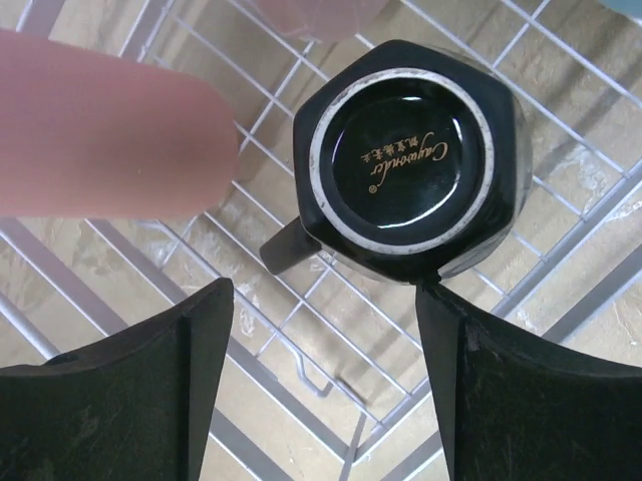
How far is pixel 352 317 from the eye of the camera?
0.903 ft

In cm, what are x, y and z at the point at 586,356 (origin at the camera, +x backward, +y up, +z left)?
(-7.7, -2.2, -5.1)

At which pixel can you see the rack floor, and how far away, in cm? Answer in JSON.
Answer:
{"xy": [301, 331], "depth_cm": 28.6}

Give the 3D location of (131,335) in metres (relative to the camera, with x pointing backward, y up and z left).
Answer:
(-0.092, -0.021, 0.046)

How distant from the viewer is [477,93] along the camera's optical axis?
9.7cm

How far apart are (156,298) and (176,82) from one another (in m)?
0.181

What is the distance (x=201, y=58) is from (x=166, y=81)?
0.330ft

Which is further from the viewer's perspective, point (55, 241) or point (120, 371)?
point (55, 241)

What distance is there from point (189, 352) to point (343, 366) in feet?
0.638

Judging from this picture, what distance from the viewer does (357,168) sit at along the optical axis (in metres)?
0.109

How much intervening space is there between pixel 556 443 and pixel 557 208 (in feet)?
0.679

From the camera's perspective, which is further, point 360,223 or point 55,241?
point 55,241

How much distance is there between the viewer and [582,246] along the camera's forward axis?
0.767 ft

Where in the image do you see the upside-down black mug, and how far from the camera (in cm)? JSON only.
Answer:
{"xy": [406, 160], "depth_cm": 10.7}

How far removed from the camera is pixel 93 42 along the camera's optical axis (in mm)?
293

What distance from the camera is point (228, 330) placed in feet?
0.466

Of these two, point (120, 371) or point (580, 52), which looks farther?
point (580, 52)

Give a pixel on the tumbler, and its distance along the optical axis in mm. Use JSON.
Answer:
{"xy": [100, 130], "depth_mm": 145}

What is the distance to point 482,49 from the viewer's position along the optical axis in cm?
23.1

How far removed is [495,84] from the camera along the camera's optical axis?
0.324 ft
